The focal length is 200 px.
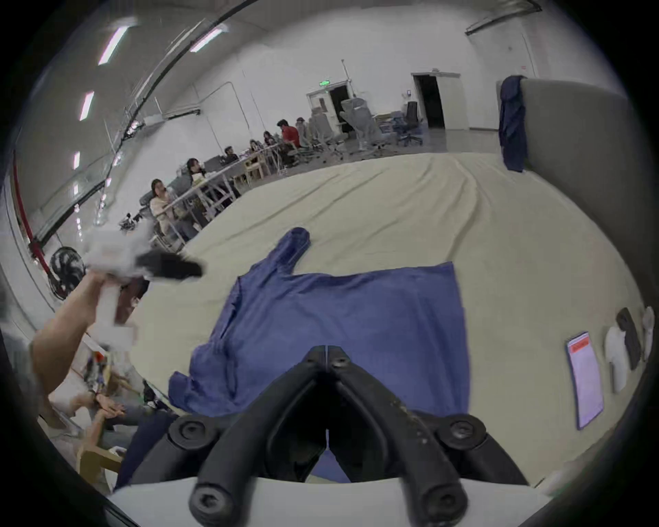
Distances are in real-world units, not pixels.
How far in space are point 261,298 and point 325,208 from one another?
428 mm

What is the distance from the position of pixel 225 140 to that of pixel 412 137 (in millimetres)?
7535

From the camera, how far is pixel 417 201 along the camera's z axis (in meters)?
0.57

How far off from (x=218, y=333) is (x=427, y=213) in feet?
2.04

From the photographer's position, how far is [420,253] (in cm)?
39.4

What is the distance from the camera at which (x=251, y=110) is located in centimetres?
559.2

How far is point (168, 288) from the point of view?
0.65 m

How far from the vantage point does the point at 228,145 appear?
673.2cm

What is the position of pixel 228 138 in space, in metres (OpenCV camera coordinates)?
(-4.327, -5.389, 6.488)

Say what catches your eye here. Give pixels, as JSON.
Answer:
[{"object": "grey panel", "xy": [569, 135]}, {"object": "flat pouch", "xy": [585, 378]}]

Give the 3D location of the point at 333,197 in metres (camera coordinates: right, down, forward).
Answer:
(0.014, -0.271, 0.767)

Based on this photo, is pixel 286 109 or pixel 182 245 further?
pixel 286 109

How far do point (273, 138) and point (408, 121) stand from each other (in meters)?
3.57

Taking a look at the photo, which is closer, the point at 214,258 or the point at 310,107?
the point at 214,258

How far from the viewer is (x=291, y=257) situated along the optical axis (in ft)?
1.67

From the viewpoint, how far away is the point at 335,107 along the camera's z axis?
521.7cm

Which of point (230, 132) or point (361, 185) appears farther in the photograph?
point (230, 132)

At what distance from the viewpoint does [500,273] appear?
0.28 metres
